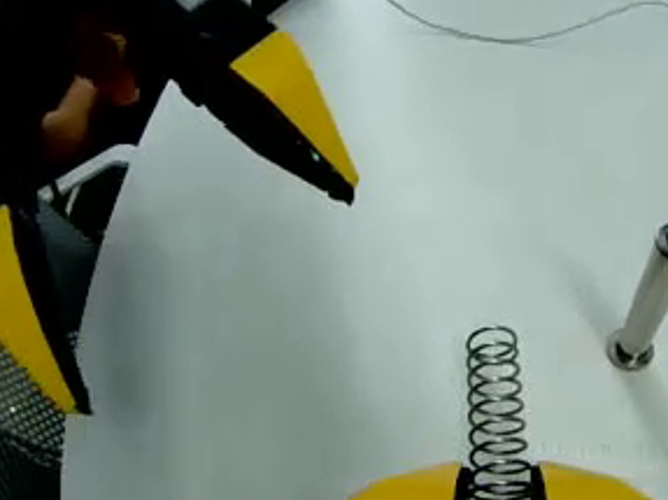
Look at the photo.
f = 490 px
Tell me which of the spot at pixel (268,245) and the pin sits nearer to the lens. The pin
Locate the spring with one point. (496,405)
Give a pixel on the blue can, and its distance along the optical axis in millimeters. Not in the image
